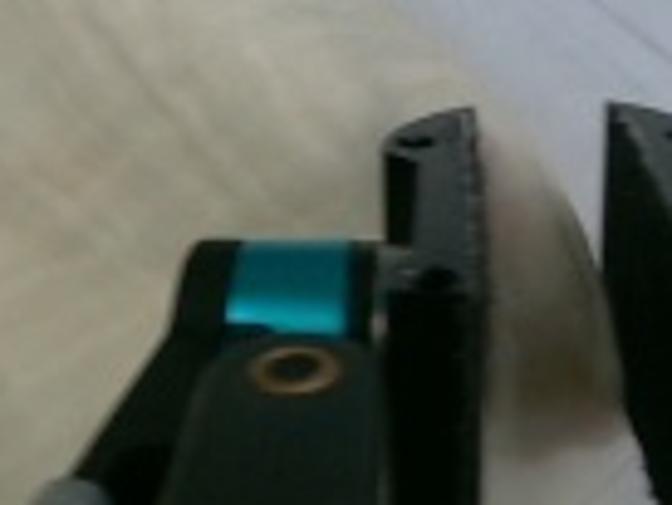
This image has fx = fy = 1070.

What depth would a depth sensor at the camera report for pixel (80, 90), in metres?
about 0.174 m
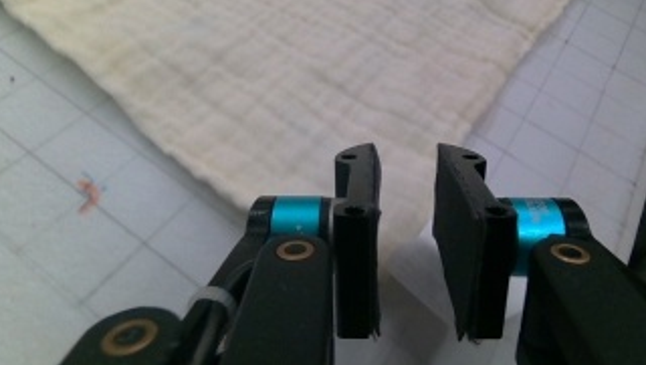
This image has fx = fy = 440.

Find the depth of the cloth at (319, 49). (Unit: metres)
about 0.173 m
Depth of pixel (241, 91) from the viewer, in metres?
about 0.159 m
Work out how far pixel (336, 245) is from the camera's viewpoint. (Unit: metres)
about 0.075 m
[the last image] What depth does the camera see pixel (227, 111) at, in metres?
about 0.154 m
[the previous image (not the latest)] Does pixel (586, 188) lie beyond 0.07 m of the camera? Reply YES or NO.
YES
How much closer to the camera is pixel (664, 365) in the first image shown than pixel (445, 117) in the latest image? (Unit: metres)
0.073 m
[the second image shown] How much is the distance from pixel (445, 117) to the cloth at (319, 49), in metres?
about 0.056 m
